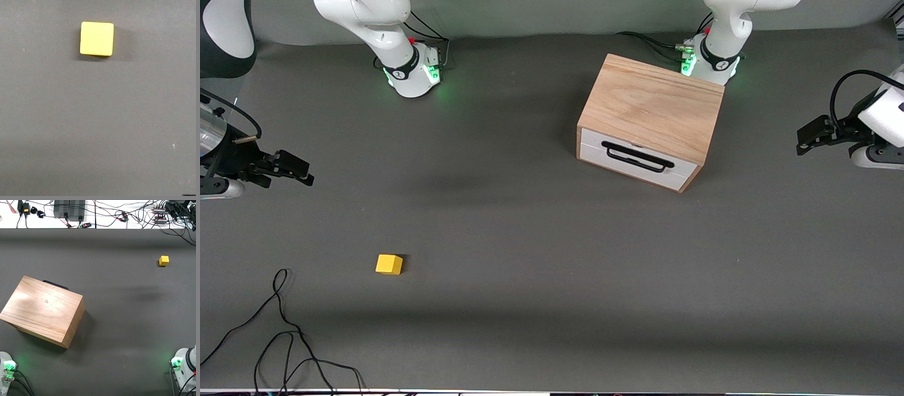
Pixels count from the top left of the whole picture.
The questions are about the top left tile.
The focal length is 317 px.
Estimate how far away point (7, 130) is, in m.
0.57
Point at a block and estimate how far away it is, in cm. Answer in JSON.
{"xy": [97, 38], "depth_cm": 49.2}
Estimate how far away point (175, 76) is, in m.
0.54
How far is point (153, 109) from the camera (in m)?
0.55
